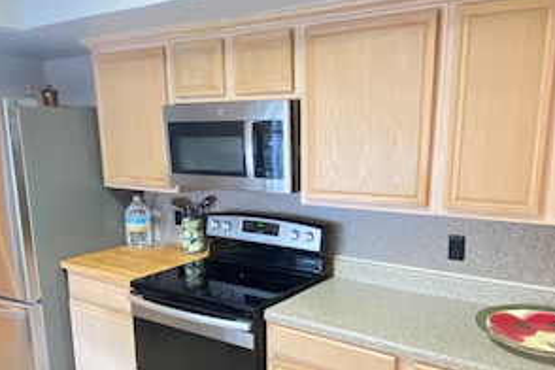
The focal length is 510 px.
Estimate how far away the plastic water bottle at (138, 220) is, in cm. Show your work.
Edge pixels: (136, 193), (139, 246)
Physical size ≈ 31.9 cm
Size in the image = √((139 − 136)² + (246 − 193)²) = 53 px
Depth = focal length × physical size / size in the image = 510 × 31.9 / 53 = 307.0 cm
